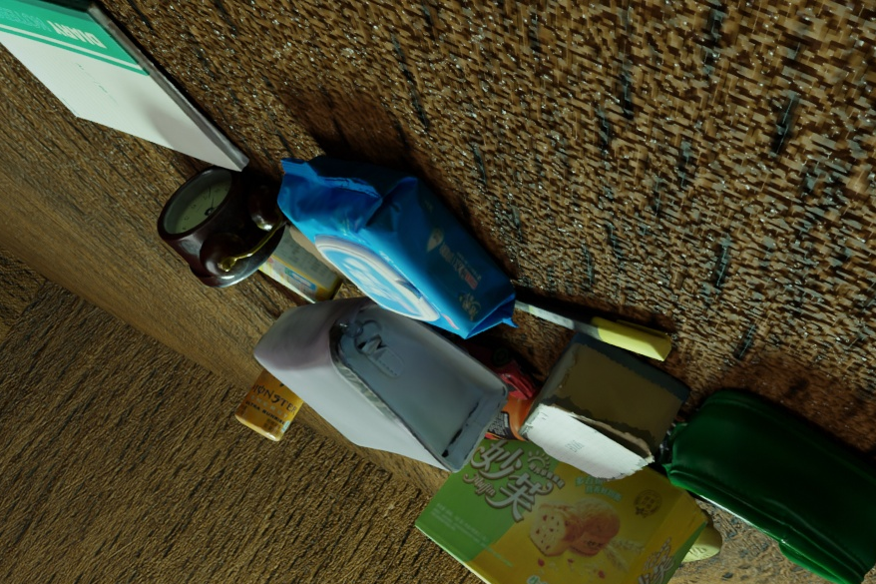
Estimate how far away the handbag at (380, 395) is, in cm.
74.1
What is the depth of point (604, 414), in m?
0.617
